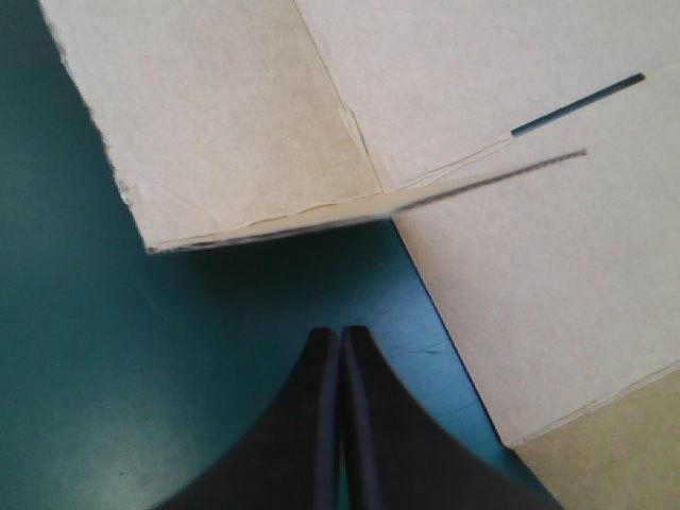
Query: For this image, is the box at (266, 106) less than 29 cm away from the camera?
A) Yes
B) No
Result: A)
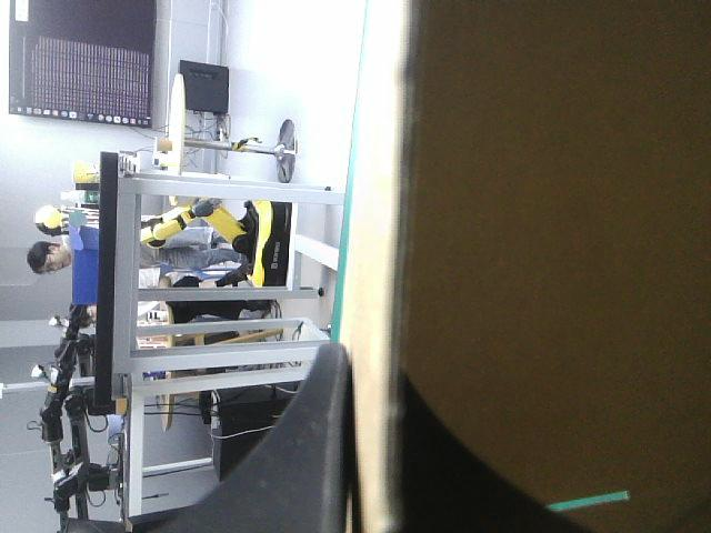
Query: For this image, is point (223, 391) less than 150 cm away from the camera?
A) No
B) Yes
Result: A)
